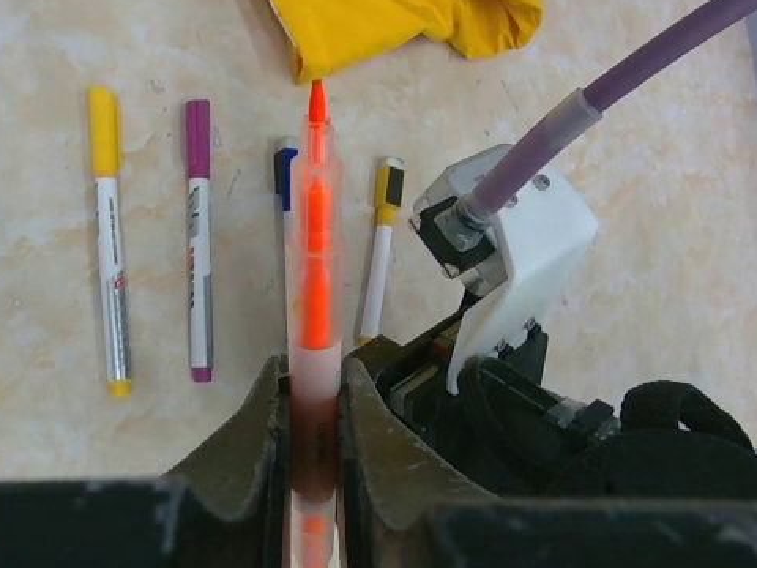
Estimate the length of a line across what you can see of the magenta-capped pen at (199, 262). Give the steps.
Real span: about 13.7 cm
Edge pixels: (197, 101), (201, 382)
Apparent span = sqrt((201 - 197)^2 + (382 - 101)^2) = 281 px
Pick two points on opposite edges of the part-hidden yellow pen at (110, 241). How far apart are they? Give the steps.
Real span: about 14.2 cm
Edge pixels: (102, 86), (119, 397)
Apparent span = sqrt((119 - 102)^2 + (397 - 86)^2) = 311 px
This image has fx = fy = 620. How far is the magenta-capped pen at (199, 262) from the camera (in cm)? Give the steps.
Depth = focal length * real span / apparent span = 620 * 13.7 / 281 = 30.2 cm
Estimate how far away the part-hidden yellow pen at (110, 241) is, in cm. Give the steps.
Depth = focal length * real span / apparent span = 620 * 14.2 / 311 = 28.3 cm
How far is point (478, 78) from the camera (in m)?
0.42
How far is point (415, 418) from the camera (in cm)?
20.6
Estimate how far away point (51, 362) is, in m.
0.27
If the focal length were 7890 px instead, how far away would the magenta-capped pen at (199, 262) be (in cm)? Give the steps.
Depth = focal length * real span / apparent span = 7890 * 13.7 / 281 = 384.7 cm
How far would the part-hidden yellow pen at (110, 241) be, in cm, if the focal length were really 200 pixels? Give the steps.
Depth = focal length * real span / apparent span = 200 * 14.2 / 311 = 9.1 cm
